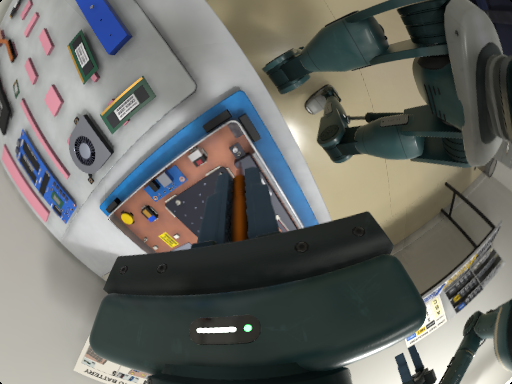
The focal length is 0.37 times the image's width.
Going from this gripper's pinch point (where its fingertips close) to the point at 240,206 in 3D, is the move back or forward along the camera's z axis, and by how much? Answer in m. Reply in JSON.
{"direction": "back", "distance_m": 0.038}

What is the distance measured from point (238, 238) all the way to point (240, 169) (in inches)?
3.25

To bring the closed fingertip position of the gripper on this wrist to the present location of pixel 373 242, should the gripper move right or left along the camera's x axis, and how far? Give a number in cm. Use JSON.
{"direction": "right", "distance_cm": 5.1}

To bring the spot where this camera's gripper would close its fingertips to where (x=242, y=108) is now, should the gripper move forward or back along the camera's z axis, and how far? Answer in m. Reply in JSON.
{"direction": "forward", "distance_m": 0.032}

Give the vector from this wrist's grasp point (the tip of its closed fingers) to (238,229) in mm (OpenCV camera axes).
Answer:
(4, 28, -54)

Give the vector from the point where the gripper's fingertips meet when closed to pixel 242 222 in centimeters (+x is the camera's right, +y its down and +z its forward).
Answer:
(0.5, 2.5, -5.0)

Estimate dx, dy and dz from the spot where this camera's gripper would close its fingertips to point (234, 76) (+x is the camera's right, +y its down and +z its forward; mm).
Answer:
(-10, -111, 21)

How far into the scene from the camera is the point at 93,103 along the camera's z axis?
0.516ft

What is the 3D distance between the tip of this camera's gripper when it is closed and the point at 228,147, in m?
0.067

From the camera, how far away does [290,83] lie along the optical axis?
1.438 feet

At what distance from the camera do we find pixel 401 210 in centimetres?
141.6

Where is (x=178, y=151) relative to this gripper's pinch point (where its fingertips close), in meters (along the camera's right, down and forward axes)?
(-0.075, -0.037, 0.050)

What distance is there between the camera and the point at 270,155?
0.214 m

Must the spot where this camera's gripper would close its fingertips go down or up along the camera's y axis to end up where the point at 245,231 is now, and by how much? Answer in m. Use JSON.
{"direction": "down", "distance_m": 0.029}

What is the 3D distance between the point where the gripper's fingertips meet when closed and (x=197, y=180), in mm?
90

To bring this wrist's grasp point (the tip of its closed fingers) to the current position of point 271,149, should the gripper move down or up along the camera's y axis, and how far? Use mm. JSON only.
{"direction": "up", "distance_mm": 39}

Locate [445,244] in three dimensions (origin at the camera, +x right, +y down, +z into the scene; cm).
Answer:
(201.8, 55.9, 127.3)

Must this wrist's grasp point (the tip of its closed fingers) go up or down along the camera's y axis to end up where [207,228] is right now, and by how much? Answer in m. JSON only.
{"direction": "down", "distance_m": 0.027}
